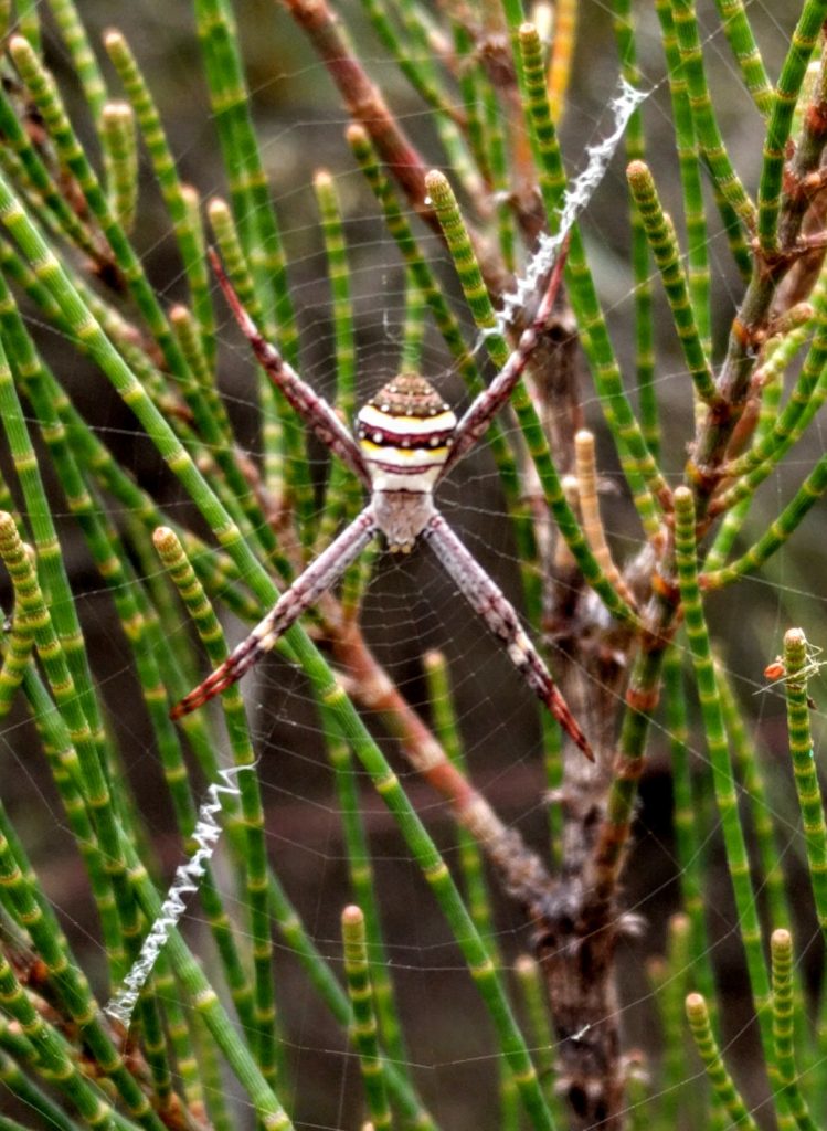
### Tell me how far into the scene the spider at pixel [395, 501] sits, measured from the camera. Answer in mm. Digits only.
183

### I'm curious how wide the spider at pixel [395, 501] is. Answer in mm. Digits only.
35

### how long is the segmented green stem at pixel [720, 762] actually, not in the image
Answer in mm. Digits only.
39

